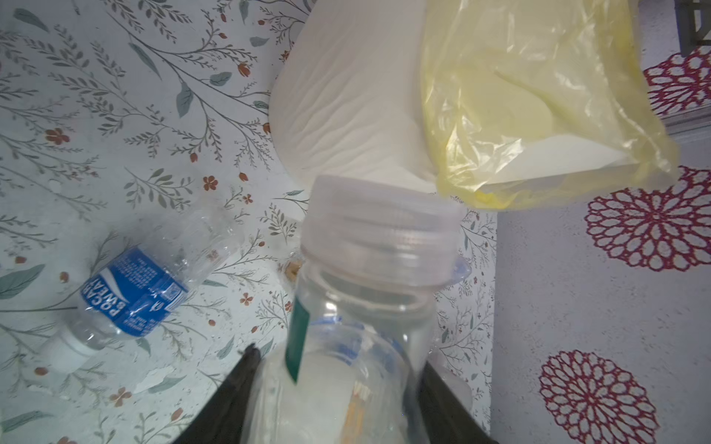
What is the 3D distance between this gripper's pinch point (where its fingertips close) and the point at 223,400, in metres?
0.039

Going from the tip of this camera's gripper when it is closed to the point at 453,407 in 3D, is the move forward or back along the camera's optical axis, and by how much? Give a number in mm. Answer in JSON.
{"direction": "back", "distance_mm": 29}

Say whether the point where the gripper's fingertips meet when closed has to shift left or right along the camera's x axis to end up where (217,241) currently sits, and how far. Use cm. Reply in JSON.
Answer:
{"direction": "left", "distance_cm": 13.5}

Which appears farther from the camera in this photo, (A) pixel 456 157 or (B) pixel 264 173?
(B) pixel 264 173

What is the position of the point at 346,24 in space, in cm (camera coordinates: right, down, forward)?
(0.9, -13.1, 17.8)

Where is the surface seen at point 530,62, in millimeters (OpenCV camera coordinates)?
(87, -65, 110)

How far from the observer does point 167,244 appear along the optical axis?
263 millimetres

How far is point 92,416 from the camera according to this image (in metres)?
0.220

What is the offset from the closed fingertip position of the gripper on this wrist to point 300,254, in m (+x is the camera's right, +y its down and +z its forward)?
(-0.048, -0.006, 0.254)

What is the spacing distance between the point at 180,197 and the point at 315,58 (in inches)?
7.68

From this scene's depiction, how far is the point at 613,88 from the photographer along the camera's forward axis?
10.4 centimetres

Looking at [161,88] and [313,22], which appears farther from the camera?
[161,88]

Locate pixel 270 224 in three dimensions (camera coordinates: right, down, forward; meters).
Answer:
(-0.084, 0.006, 0.328)

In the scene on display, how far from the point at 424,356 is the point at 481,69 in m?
0.422

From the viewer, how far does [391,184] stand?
25.0 centimetres

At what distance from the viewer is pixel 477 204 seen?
0.179 meters

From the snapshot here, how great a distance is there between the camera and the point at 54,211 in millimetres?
219

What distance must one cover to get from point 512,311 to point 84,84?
89.8cm

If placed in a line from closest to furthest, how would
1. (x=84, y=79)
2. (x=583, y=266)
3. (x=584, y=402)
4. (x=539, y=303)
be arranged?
(x=84, y=79) < (x=584, y=402) < (x=583, y=266) < (x=539, y=303)

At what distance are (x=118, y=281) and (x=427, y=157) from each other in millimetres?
255

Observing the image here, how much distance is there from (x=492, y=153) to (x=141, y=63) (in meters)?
0.343

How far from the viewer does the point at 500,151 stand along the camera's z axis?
147 mm

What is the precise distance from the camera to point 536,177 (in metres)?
0.173

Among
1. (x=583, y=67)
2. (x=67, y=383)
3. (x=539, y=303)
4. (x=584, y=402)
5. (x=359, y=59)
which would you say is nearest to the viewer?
(x=583, y=67)

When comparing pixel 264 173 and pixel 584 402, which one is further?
pixel 584 402

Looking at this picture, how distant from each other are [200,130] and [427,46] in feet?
0.851

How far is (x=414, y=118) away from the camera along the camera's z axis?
0.168 m
